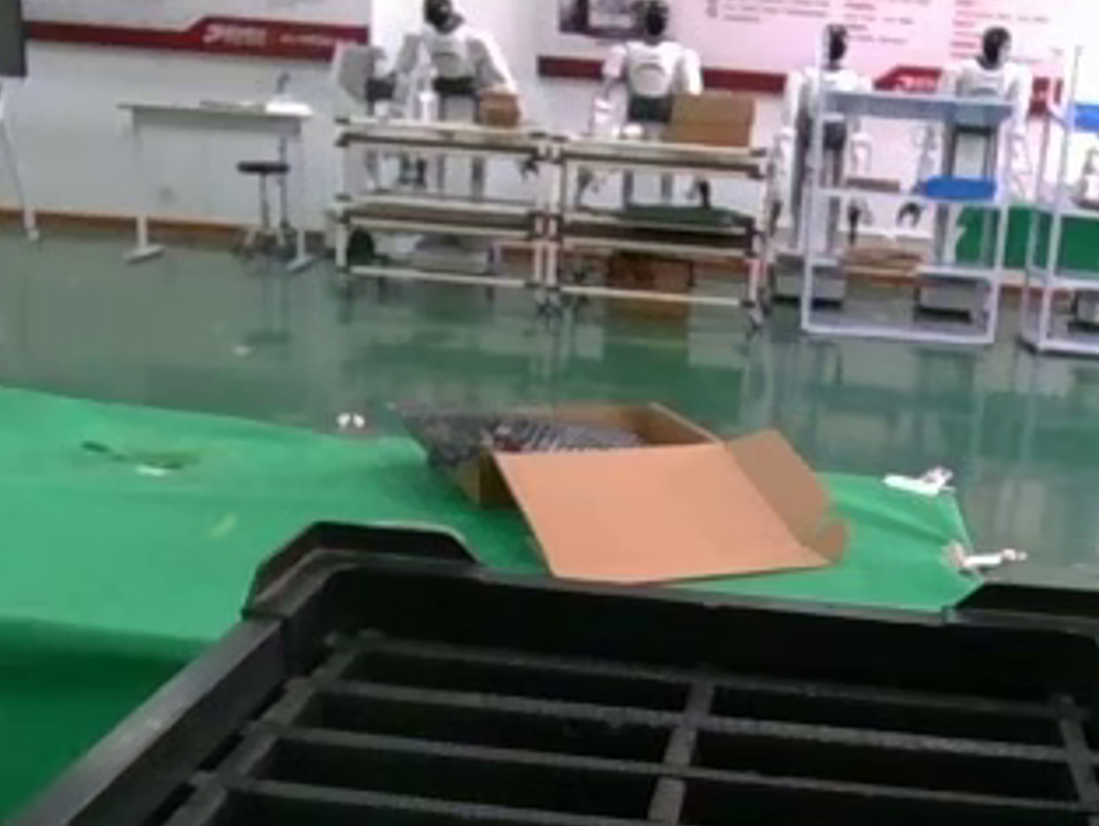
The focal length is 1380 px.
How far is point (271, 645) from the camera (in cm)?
48.3
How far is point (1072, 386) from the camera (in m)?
5.911
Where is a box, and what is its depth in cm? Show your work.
Position in the image: (691, 505)
Opposite edges: (470, 495), (824, 495)
Span in pixels = 824 − 470 = 354 px
True span ≈ 31.5 cm
Depth = focal length × true span ÷ span in pixels = 1380 × 31.5 ÷ 354 = 122.8 cm
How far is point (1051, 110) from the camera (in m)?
6.793
